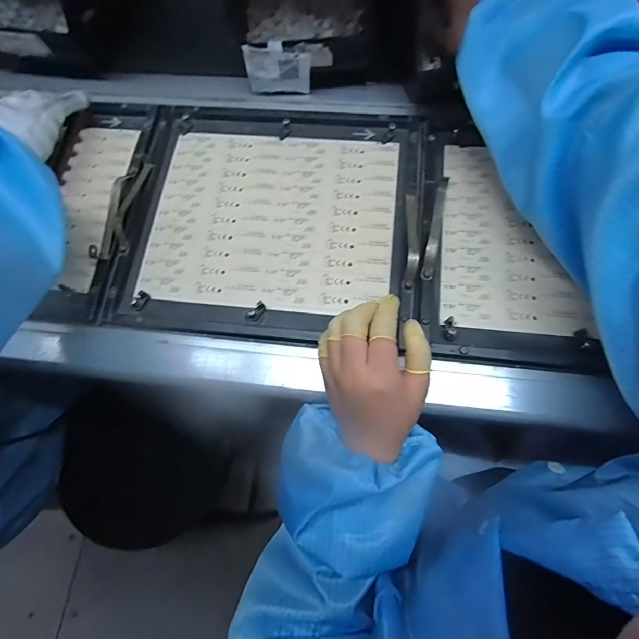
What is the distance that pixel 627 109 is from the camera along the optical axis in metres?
0.235

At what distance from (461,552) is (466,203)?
1.059 feet

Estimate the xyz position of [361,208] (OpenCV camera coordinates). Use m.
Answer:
(0.046, -0.121, 0.395)

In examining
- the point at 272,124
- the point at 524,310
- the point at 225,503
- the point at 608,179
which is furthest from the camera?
the point at 225,503

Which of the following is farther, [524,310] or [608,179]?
[524,310]

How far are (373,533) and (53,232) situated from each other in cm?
36.8

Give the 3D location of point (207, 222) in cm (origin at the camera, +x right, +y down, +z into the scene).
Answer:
(-12.2, -10.6, 40.7)

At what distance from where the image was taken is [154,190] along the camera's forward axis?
420 mm

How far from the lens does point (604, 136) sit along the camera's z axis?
0.248 meters

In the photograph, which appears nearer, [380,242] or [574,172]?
[574,172]

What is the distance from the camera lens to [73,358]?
1.188 feet

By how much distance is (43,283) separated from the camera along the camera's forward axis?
0.996 feet

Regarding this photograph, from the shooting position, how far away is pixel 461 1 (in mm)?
344

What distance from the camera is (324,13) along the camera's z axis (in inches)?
16.55

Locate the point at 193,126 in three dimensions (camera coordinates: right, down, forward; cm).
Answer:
(-14.8, -22.9, 44.1)

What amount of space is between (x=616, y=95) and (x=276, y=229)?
0.977 ft

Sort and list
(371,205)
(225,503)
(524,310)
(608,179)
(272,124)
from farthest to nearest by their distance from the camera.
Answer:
(225,503) → (272,124) → (371,205) → (524,310) → (608,179)

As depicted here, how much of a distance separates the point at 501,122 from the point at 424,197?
95mm

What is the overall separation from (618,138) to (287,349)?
0.992 ft

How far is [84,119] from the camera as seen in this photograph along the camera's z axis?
449mm

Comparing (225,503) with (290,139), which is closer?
(290,139)

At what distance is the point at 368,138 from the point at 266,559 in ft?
1.468

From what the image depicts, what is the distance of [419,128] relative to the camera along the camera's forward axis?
0.409m
